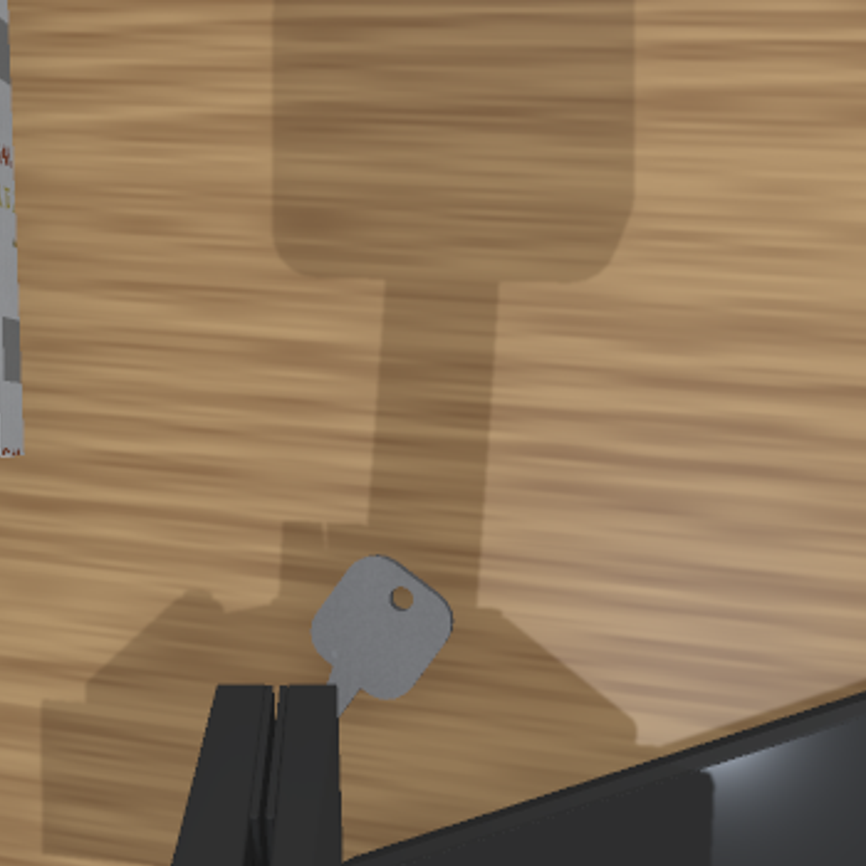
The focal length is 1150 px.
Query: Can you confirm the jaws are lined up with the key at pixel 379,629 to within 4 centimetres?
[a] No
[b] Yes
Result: b
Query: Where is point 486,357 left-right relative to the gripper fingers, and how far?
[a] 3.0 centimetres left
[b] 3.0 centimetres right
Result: b
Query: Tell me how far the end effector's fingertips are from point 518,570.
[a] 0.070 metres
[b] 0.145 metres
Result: a
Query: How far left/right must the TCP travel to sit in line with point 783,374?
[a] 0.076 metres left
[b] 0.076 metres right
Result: b
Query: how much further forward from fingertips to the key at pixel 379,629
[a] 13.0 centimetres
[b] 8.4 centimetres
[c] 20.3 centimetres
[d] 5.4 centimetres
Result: d
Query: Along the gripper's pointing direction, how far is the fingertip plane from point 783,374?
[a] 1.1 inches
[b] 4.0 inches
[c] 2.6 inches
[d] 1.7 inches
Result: c
